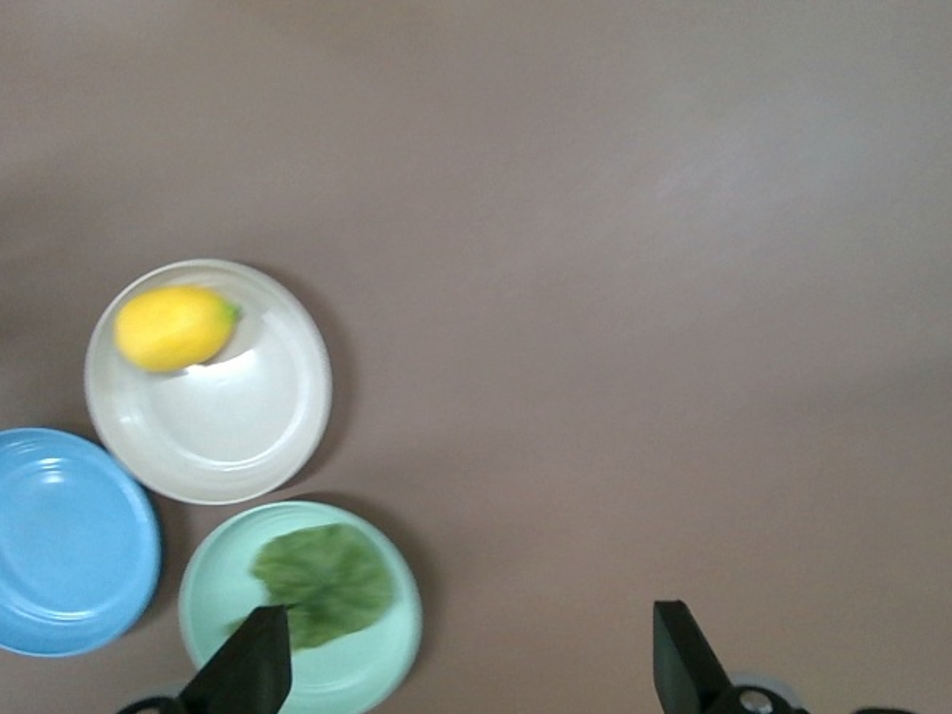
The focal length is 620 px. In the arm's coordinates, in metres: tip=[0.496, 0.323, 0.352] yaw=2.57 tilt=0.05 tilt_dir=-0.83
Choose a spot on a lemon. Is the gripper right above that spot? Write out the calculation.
Lemon: pixel (171, 326)
Where the gripper would land: (518, 413)
Offset right in the picture ~ -0.255 m
Offset up in the picture ~ 0.076 m
Picture right, in the arm's axes = (cos(yaw), sin(yaw)) = (cos(2.57), sin(2.57)) = (-0.841, 0.541)
Picture up, in the arm's axes = (-sin(yaw), cos(yaw)) = (-0.541, -0.841)
Move = offset right * picture right + offset up * picture up = -0.255 * (-0.841, 0.541) + 0.076 * (-0.541, -0.841) = (0.173, -0.202) m
Goal = tip + move = (0.496, 0.323) + (0.173, -0.202) = (0.669, 0.121) m
Length of the move = sqrt(0.173**2 + (-0.202)**2) = 0.266 m
Lined up (within 0.02 m)? 0.266 >= 0.02, so no
